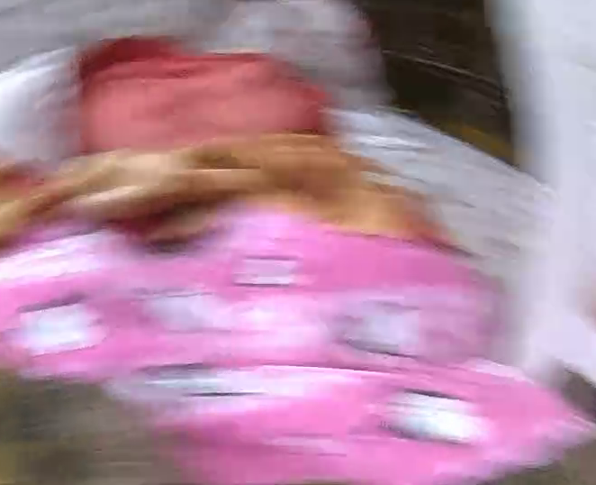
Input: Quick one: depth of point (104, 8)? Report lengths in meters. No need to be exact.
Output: 0.88
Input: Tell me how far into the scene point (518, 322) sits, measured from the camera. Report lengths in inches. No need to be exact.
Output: 18
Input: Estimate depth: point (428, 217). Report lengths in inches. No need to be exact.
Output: 19
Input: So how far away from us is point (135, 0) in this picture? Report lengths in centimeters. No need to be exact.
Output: 90
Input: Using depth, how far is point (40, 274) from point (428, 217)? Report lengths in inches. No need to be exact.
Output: 13
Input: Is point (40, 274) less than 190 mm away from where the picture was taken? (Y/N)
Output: N.
